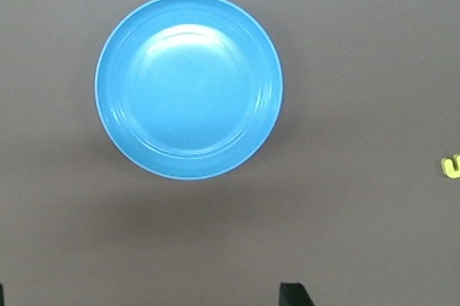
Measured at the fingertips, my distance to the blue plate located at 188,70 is 0.362 metres.
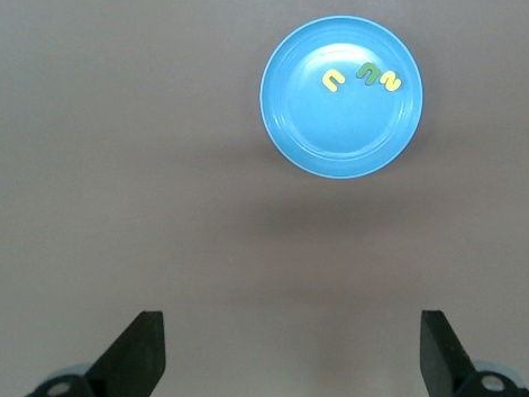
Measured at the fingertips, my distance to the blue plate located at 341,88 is 0.410 metres.
